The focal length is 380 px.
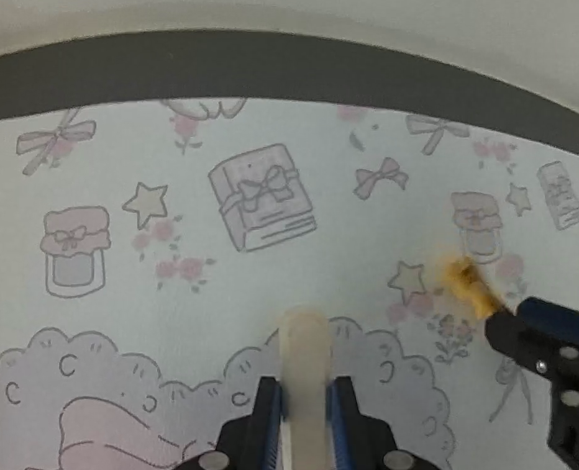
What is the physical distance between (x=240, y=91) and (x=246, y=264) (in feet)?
0.277

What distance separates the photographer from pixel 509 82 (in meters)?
0.222

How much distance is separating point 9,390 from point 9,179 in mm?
96

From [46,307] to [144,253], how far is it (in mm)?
50

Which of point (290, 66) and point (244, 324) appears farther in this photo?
point (290, 66)

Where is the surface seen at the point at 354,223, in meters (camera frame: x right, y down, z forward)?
(0.029, -0.006, 0.173)

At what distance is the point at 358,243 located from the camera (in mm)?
171

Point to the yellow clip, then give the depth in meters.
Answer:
(464, 282), 0.170 meters

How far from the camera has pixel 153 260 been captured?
15.1cm

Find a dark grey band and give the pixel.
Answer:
(297, 66)

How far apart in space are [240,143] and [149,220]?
0.053 metres

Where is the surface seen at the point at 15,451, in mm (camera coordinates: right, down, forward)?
(-126, 90, 118)

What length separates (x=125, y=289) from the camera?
146 millimetres

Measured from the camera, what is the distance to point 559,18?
0.148 metres

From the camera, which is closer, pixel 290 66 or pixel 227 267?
pixel 227 267

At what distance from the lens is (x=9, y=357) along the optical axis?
5.03 inches

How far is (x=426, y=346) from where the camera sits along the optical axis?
0.548 feet

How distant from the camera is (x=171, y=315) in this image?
14.8cm
